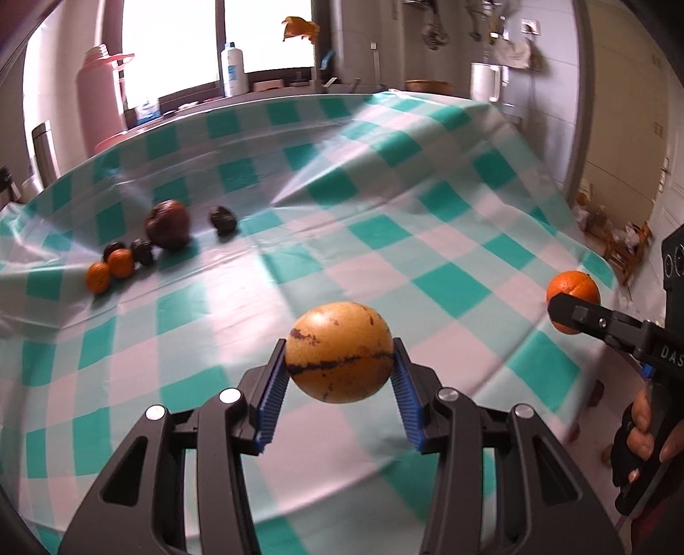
1. Find the true width of the round yellow fruit at (337,348). Report lengths in cm. Just the number.
4.3
2. What's the straight distance from the white bottle at (232,70) over to the dark red apple at (166,225)? Report lengths in cm. Just the number.
89.2
3. At what distance from the camera does the checked tablecloth at (384,239) appear? Report lengths in cm. Just the number.
28.4
4. Who's closer to the camera, the white bottle at (232,70) or the dark red apple at (166,225)?
dark red apple
